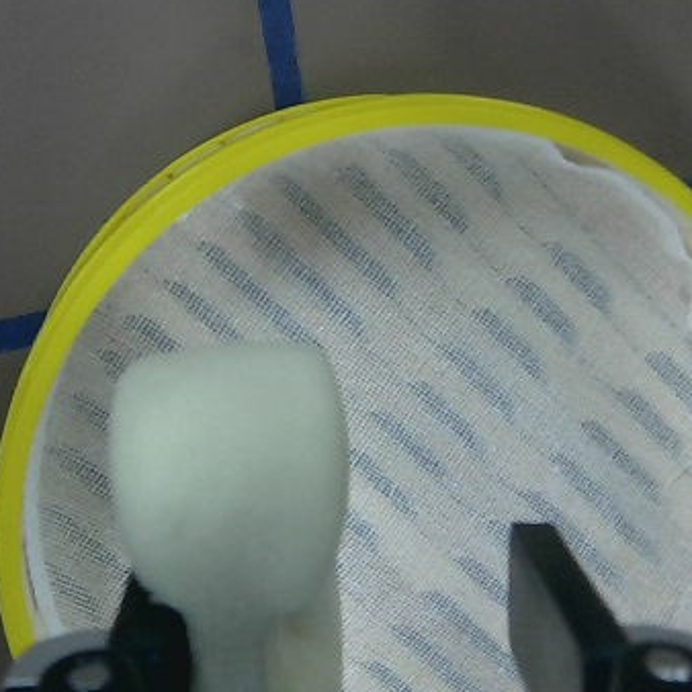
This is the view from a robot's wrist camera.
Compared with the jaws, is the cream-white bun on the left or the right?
left
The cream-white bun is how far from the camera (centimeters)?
about 14.3 centimeters
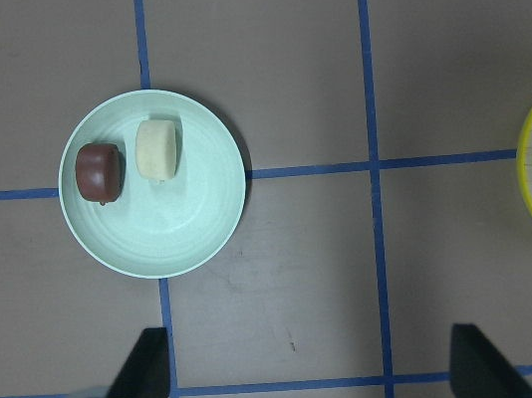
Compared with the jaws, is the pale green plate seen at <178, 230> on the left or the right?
left
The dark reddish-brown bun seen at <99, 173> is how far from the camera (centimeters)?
about 47.4 centimeters
